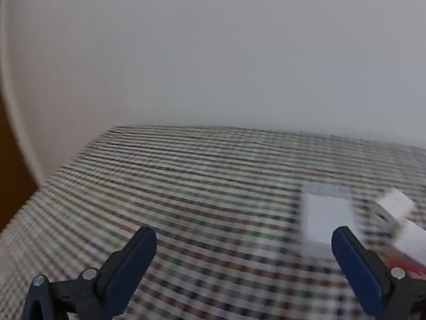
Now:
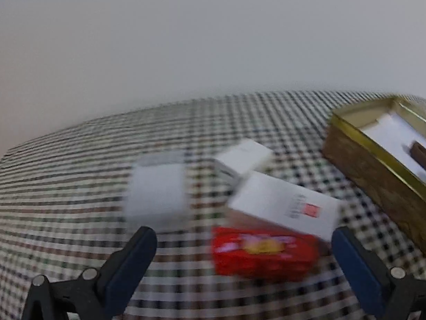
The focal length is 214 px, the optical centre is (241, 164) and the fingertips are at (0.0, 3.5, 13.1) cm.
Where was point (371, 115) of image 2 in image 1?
out of view
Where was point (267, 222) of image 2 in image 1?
[420, 264]
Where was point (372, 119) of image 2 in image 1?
out of view
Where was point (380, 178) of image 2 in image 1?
out of view
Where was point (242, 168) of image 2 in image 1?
[396, 215]
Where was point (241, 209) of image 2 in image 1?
[403, 251]
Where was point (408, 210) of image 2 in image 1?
out of view
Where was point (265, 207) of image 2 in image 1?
[418, 252]
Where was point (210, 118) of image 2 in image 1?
[353, 159]
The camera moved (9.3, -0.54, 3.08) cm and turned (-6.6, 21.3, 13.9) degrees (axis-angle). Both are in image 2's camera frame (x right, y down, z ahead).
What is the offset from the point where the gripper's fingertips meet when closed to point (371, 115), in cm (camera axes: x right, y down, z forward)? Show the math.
Same point in image 1: out of view, so can't triangulate
Depth ≈ 26.5 cm
Right of the camera ≈ 18.9 cm
Down from the camera ≈ -7.2 cm
Offset = (right, down, depth) − fingertips = (18.9, -7.2, 26.5) − (0.0, 3.5, 13.1) = (18.9, -10.7, 13.4) cm
Between the fingers? no
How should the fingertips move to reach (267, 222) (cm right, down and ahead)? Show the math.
Same point in image 1: (420, 264)
Lens distortion: too large to triangulate
Depth ≈ 14.4 cm
Right of the camera = (x − centre x) × depth / focal length = (267 − 241) × 14.4 / 214 = 1.7 cm
Down from the camera = (y − centre y) × depth / focal length = (222 − 164) × 14.4 / 214 = 3.9 cm
Offset = (right, down, depth) − fingertips = (1.7, 3.9, 14.4) − (0.0, 3.5, 13.1) = (1.7, 0.4, 1.3) cm
Between the fingers? maybe
